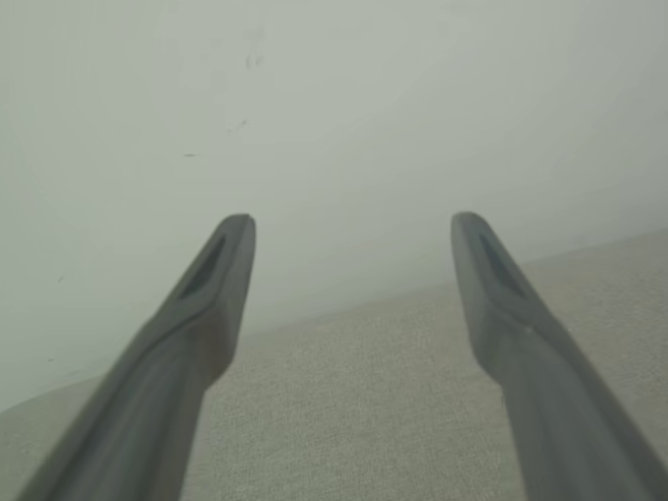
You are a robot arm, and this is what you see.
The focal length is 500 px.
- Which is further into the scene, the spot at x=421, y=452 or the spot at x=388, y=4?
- The spot at x=388, y=4
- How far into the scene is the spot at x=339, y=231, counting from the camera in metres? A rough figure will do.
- 0.68 metres
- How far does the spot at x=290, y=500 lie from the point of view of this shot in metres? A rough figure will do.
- 0.32 metres
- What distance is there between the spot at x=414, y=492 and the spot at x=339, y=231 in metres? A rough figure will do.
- 0.41 metres
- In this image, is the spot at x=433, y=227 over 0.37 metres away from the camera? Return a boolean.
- True
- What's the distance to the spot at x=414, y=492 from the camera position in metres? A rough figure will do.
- 0.30 metres
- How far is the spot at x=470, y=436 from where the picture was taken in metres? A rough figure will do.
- 0.32 metres
